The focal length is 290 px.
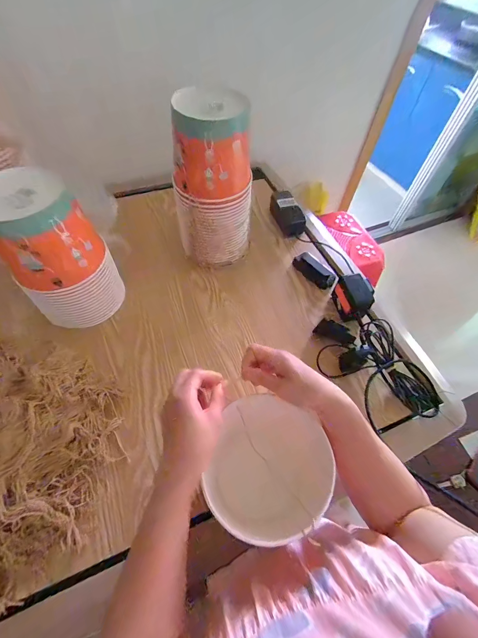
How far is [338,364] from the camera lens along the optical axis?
571 millimetres

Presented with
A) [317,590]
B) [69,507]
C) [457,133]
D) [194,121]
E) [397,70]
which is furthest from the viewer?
[457,133]

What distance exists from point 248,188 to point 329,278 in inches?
10.65

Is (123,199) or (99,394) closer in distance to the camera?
(99,394)

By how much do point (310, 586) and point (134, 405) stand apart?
1.157 feet

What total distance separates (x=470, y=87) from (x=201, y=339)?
1965 millimetres

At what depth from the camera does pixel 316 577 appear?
0.304 m

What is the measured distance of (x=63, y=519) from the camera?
0.400m

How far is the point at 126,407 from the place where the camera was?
49.8cm

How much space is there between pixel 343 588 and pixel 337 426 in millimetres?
154

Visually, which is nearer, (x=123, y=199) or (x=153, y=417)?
(x=153, y=417)

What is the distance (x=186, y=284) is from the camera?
67.4 centimetres

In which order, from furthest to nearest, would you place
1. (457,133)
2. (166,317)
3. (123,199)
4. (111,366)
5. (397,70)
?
1. (457,133)
2. (397,70)
3. (123,199)
4. (166,317)
5. (111,366)

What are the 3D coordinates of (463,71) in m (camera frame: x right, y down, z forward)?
(1.356, -1.497, 1.741)

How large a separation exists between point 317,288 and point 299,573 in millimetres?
512

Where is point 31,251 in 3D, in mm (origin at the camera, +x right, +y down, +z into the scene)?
(-303, -99, 421)

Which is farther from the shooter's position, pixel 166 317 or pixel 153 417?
pixel 166 317

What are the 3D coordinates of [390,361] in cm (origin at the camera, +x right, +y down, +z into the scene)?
(28.5, 7.9, 54.0)

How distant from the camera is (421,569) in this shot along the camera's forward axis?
0.269m

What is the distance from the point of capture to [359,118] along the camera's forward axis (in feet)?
3.972

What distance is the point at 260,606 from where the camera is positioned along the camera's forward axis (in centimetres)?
29.0

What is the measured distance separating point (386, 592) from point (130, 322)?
56.0 centimetres

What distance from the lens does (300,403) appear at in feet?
1.204
